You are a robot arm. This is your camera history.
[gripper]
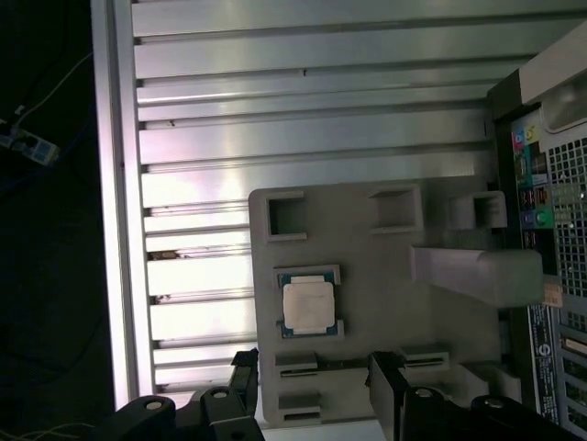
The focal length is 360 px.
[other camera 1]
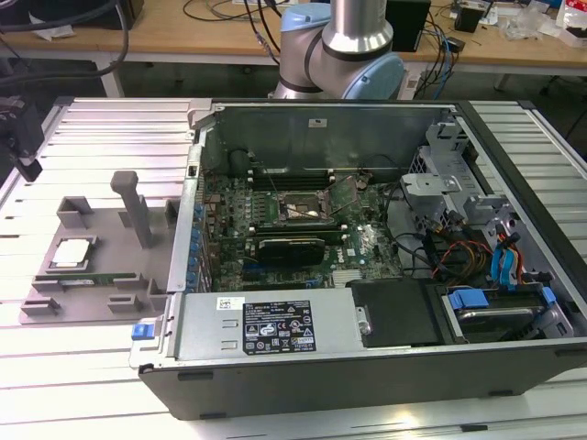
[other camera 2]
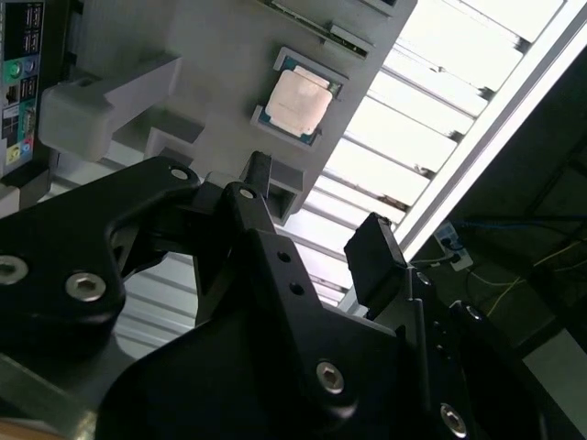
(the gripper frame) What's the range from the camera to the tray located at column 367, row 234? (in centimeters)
32 cm
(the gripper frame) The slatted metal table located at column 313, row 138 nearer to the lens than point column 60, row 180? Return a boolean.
true
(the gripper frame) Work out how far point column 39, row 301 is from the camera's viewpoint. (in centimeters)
112 cm
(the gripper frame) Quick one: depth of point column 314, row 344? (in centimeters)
32 cm
